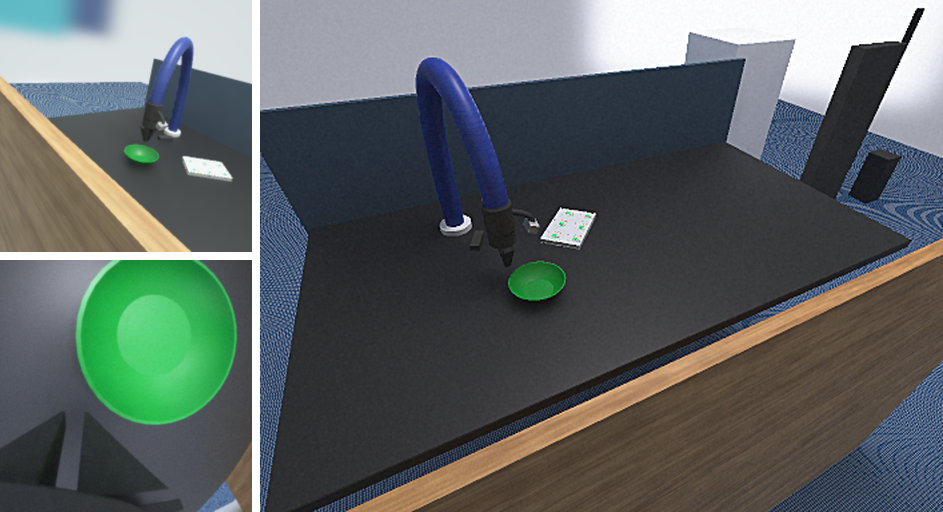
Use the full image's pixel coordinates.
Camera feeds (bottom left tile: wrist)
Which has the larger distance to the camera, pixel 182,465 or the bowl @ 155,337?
Pixel 182,465.
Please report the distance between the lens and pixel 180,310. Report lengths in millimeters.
135 millimeters.
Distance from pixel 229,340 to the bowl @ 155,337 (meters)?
0.071 meters.
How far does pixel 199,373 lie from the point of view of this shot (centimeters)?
15.0 centimeters.
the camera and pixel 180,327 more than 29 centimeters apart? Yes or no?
No.
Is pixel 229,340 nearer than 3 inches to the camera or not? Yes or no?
No.
